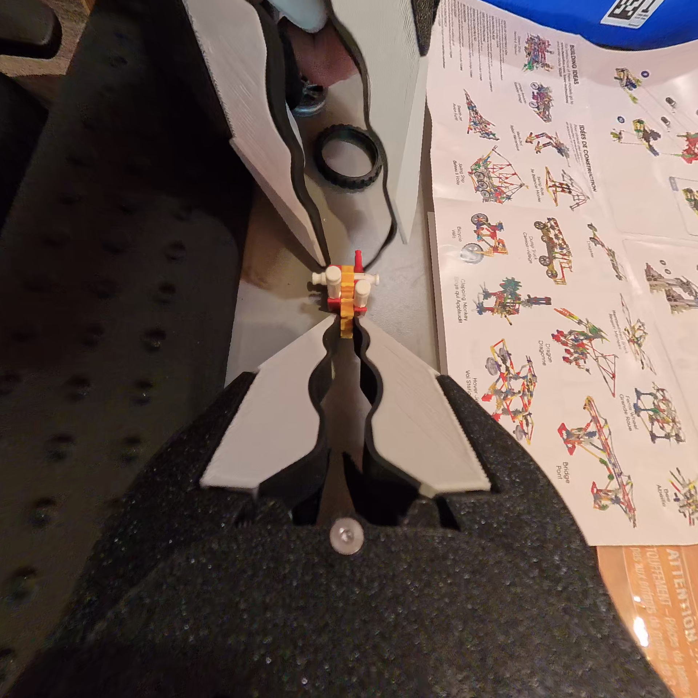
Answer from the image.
Q1. Say which is more distant from the camera: the point at column 384, row 231 or the point at column 14, row 293.
A1. the point at column 384, row 231

Q2. Where along the depth axis is the point at column 75, row 203, counting from the camera? Answer in centimetres.
A2. 13.3 cm

Q3. Which sits further from the lens, the point at column 322, row 33 or the point at column 481, row 188?
A3. the point at column 481, row 188

Q4. depth from camera for the point at column 409, row 270
Answer in centimetres.
A4. 17.6 cm

Q5. Measure how far the point at column 35, row 31 and the point at column 14, row 293 are from each other. Answer in centimetres.
A5. 35.0 cm

